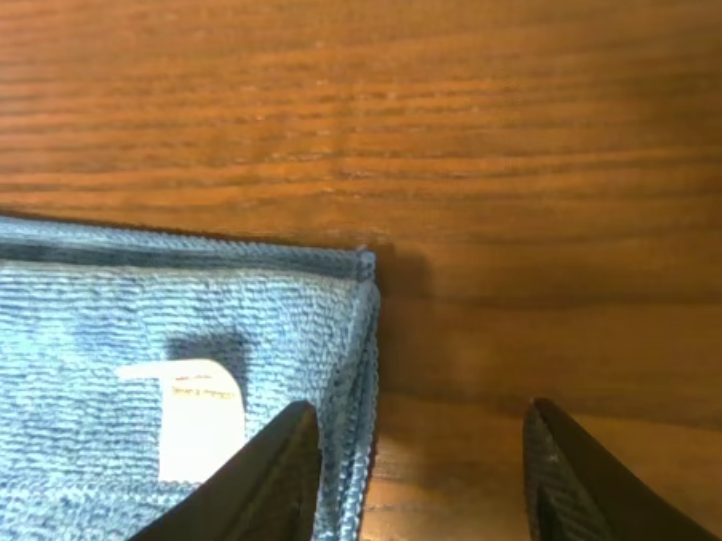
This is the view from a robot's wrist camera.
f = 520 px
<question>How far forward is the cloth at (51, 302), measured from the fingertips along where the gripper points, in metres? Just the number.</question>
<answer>0.042</answer>
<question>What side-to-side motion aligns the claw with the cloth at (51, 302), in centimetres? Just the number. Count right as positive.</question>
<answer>-9.3</answer>
